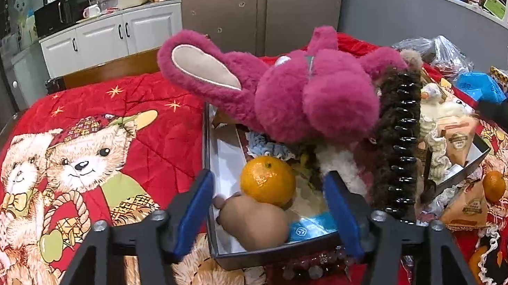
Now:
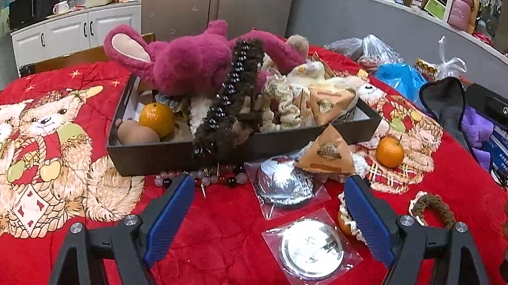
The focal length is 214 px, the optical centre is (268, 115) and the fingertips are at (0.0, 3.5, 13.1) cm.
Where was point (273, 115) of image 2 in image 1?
[424, 168]
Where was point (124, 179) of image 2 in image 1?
[233, 275]
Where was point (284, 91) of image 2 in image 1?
[438, 139]
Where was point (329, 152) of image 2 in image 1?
[474, 209]
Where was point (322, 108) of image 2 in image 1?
[457, 144]
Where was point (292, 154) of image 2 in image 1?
[429, 207]
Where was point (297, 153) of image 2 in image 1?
[433, 205]
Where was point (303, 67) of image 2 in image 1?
[425, 92]
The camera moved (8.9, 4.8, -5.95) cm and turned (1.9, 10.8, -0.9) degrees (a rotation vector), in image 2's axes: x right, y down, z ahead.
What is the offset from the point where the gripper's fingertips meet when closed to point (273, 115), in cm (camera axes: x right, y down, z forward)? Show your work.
In image 1: (424, 168)
Lens distortion: too large to triangulate
Estimated depth: about 21.8 cm
Right of the camera = (x - centre x) * depth / focal length = (273 - 268) * 21.8 / 214 = 0.5 cm
Down from the camera = (y - centre y) * depth / focal length = (115 - 115) * 21.8 / 214 = 0.0 cm
Offset = (right, down, depth) - fingertips = (0.5, 0.0, 21.8) - (0.0, 3.5, 13.1) = (0.5, -3.5, 8.7) cm
Is that point where the fingertips would close? no
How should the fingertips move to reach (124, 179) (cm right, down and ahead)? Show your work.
In image 1: (233, 275)
Lens distortion: too large to triangulate
Estimated depth: about 16.0 cm
Right of the camera: about -13.3 cm
Down from the camera: about 6.0 cm
Offset = (right, down, depth) - fingertips = (-13.3, 6.0, 16.0) - (0.0, 3.5, 13.1) = (-13.3, 2.5, 2.9) cm
Is that point where the fingertips would close? no
